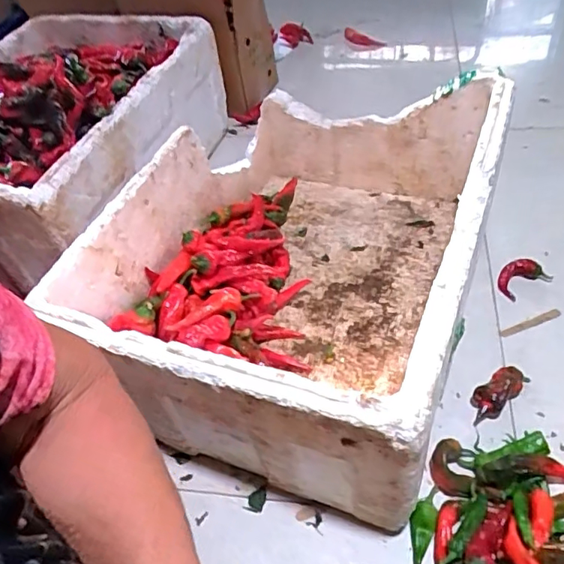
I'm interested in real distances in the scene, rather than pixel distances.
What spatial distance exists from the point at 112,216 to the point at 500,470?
1.804 feet

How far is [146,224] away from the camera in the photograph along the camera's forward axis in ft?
2.433

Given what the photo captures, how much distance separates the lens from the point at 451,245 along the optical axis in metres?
0.566

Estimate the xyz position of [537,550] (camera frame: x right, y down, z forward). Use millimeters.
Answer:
(261, 274, 541)

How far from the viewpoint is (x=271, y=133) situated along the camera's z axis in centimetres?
100.2

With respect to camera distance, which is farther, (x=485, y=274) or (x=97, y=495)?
(x=485, y=274)

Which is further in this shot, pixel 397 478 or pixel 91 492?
pixel 397 478

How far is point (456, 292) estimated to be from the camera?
0.516 metres

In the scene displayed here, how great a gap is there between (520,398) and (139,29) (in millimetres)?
1063

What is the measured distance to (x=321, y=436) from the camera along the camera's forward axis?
0.476 m

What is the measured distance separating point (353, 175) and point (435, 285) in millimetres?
544

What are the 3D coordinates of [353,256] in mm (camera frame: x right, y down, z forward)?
(117, -41, 862)

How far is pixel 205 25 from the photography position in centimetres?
109.5

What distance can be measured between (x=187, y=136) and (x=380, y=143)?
0.332 metres

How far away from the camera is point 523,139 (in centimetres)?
110.7

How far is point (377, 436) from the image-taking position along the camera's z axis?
1.420ft

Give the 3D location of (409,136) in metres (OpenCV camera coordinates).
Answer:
(0.220, -0.251, 0.909)

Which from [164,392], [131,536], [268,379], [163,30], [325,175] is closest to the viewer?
[131,536]

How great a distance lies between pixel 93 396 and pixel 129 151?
2.113ft

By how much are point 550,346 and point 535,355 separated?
0.100 ft

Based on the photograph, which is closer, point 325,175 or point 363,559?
point 363,559

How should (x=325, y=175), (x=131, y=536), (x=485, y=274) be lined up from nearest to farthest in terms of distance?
(x=131, y=536)
(x=485, y=274)
(x=325, y=175)

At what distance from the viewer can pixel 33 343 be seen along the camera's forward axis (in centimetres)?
30.4
